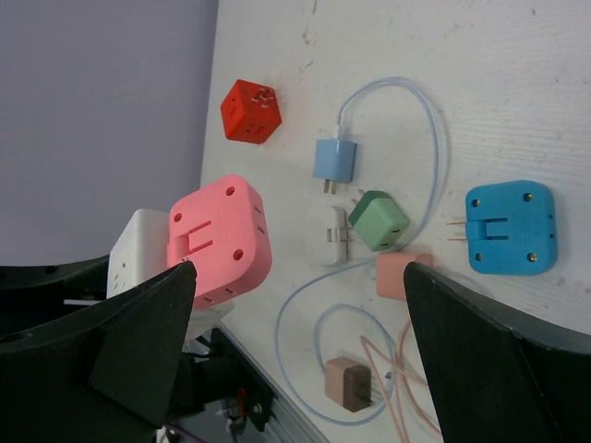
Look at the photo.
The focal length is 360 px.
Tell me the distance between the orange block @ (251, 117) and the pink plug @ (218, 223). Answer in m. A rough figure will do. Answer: about 0.32 metres
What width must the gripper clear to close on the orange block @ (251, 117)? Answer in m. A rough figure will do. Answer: about 0.09 metres
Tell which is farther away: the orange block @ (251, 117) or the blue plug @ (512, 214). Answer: the orange block
